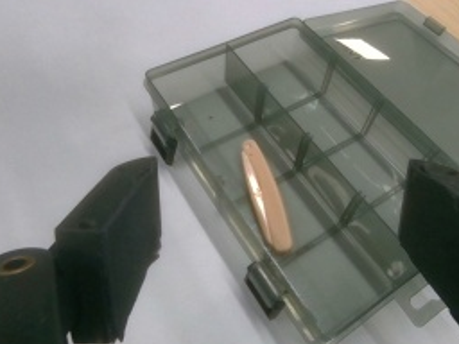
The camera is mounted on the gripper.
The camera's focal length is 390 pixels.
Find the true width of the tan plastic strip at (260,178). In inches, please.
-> 0.7 inches
